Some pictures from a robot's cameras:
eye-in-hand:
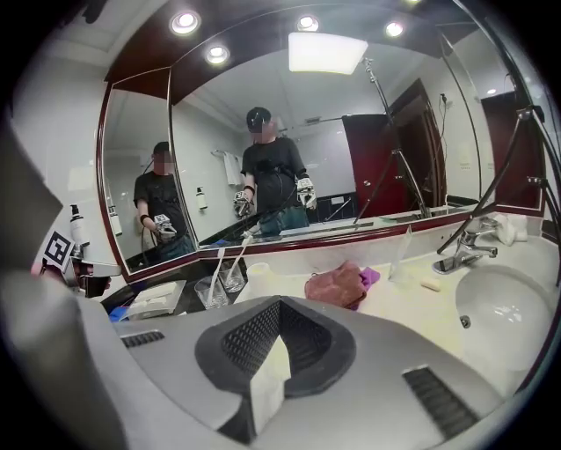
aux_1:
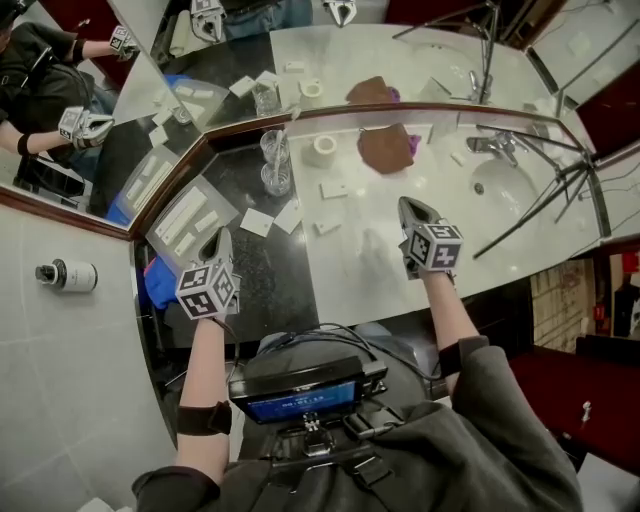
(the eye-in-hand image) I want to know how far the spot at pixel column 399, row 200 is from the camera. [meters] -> 1.35 m
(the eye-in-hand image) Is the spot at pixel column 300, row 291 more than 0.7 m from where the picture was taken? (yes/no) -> no
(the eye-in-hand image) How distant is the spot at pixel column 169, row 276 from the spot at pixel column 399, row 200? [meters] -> 2.27 m
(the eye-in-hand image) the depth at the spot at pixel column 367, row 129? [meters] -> 1.23 m
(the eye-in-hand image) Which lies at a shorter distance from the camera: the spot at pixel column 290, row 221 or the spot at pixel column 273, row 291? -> the spot at pixel column 273, row 291
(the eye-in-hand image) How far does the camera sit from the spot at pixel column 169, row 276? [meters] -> 0.46 m
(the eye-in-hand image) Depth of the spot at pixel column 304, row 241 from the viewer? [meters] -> 0.41 m
